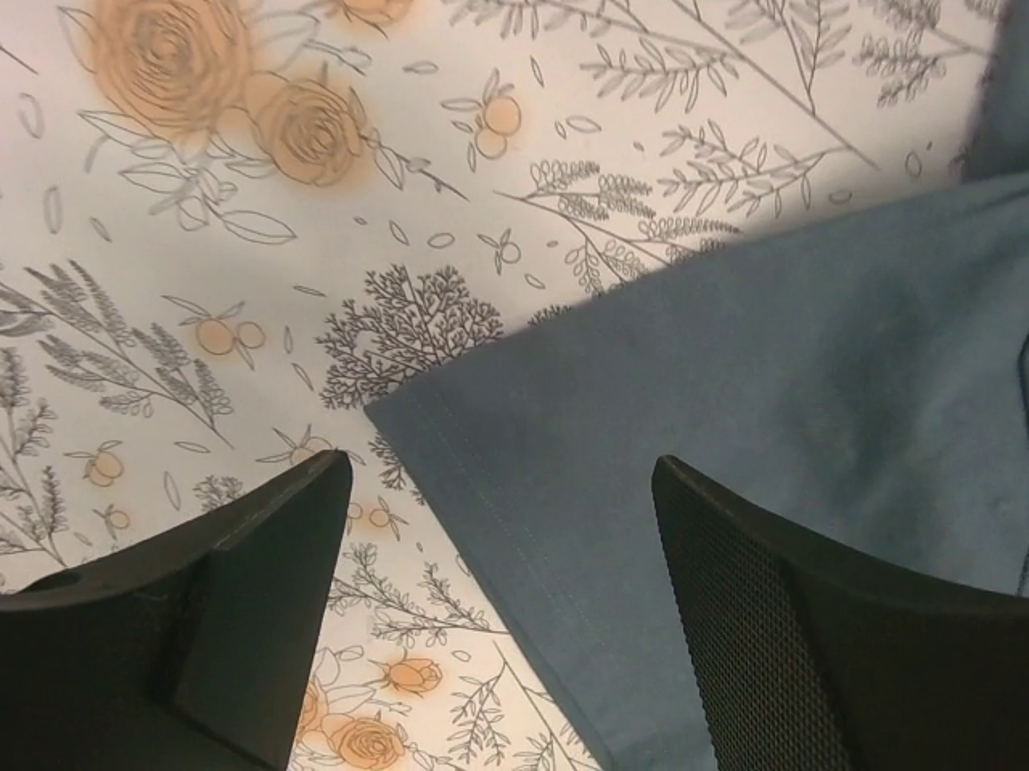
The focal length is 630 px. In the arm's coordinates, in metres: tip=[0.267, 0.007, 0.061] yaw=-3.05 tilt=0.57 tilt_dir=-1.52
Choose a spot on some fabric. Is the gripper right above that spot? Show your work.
Fabric: pixel (827, 365)
Where the gripper would land: (494, 401)
Offset right in the image ≈ 0.102 m
Offset up in the image ≈ 0.012 m
Image right, in the arm's axes = (cos(yaw), sin(yaw)) = (cos(-3.05), sin(-3.05)) = (-0.996, -0.091)
Image up, in the arm's axes = (-sin(yaw), cos(yaw)) = (0.091, -0.996)
Move = offset right · image right + offset up · image up = 0.102 · (-0.996, -0.091) + 0.012 · (0.091, -0.996) = (-0.100, -0.021) m
Goal = tip + move = (0.267, 0.007) + (-0.100, -0.021) = (0.167, -0.014) m
Distance to move = √((-0.100)² + (-0.021)²) = 0.102 m
Lined up (within 0.02 m)? 0.102 ≥ 0.02, so no
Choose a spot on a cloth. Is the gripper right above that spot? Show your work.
Cloth: pixel (254, 172)
Where the gripper would land: (494, 401)
Offset right in the image ≈ -0.067 m
Offset up in the image ≈ 0.068 m
Image right, in the arm's axes = (cos(yaw), sin(yaw)) = (cos(-3.05), sin(-3.05)) = (-0.996, -0.091)
Image up, in the arm's axes = (-sin(yaw), cos(yaw)) = (0.091, -0.996)
Move = offset right · image right + offset up · image up = -0.067 · (-0.996, -0.091) + 0.068 · (0.091, -0.996) = (0.073, -0.062) m
Goal = tip + move = (0.267, 0.007) + (0.073, -0.062) = (0.340, -0.055) m
Distance to move = √(0.073² + (-0.062)²) = 0.096 m
Lined up (within 0.02 m)? 0.096 ≥ 0.02, so no
